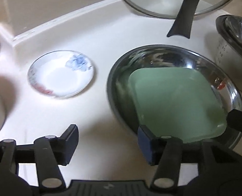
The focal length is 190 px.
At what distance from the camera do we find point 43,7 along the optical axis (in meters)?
0.271

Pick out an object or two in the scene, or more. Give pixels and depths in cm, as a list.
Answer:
- steel pan (234, 94): 26.6 cm
- green plate (174, 101): 27.9 cm

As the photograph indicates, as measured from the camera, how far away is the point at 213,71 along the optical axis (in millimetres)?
297

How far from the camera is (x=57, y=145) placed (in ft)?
0.339

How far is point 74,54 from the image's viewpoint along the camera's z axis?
30.7 centimetres

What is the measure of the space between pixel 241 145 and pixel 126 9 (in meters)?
0.381

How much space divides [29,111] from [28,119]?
0.045 feet

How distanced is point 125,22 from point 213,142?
0.398 metres

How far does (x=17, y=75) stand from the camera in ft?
0.945

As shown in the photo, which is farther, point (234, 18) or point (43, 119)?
point (234, 18)

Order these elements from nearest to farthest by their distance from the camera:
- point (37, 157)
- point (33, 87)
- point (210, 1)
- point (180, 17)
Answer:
1. point (37, 157)
2. point (33, 87)
3. point (180, 17)
4. point (210, 1)

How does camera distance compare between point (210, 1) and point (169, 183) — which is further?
point (210, 1)

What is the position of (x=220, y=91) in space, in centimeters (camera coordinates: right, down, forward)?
(16.2, -0.8, 28.1)

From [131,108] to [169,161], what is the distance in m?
0.179

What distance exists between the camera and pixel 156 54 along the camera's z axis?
309 millimetres

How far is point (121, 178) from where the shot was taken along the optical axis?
20.8cm

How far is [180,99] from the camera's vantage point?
0.925ft

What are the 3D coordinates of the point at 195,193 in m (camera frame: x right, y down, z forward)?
(0.025, 0.032, 0.055)
